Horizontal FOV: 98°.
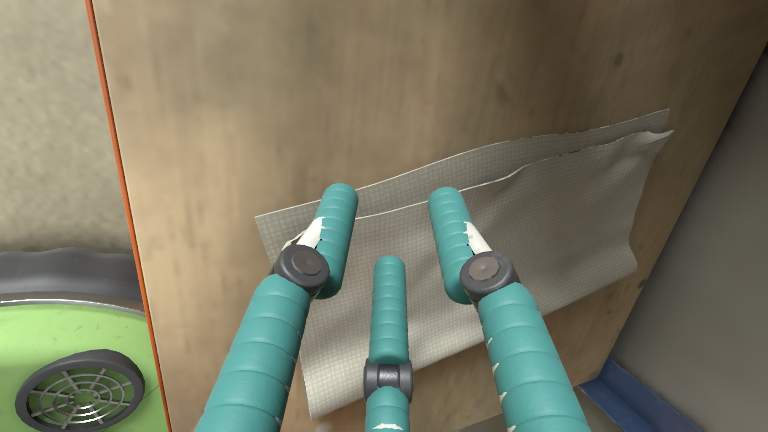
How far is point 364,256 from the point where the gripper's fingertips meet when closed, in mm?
73

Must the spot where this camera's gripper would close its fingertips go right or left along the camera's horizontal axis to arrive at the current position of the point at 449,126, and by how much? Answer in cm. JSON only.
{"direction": "right", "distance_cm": 3.3}

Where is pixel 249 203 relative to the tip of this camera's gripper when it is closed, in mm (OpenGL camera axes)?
(-67, 16, -32)

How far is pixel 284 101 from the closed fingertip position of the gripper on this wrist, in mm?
79

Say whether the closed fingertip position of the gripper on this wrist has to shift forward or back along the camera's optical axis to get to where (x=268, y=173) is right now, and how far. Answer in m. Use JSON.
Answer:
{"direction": "forward", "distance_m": 0.030}

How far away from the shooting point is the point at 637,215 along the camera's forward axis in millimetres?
302

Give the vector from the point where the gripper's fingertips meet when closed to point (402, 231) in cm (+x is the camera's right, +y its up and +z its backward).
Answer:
(0.8, 0.1, -7.3)

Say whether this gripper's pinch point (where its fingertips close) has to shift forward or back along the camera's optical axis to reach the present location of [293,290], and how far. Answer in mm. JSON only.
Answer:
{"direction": "back", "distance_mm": 50}

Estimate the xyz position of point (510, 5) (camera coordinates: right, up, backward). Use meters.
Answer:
(0.065, 0.108, -0.173)

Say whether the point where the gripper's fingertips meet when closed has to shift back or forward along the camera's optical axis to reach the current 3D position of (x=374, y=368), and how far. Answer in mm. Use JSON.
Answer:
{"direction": "back", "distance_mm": 17}

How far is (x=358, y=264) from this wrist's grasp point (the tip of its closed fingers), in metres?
0.075

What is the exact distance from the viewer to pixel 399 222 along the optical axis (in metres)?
0.198

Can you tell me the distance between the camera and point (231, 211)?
16.0 centimetres

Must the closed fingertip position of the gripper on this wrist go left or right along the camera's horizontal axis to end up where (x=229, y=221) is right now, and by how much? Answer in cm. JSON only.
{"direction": "left", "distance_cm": 7.7}

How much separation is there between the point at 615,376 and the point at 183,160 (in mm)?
491

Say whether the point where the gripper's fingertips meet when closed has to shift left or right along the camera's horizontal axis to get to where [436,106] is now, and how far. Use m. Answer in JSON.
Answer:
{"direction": "right", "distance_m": 0.025}

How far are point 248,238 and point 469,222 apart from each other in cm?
11.2

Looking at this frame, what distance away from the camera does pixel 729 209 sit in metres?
0.304

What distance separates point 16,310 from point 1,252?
0.506ft

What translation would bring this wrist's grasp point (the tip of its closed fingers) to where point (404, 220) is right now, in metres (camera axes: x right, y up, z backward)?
(0.009, 0.007, -0.070)
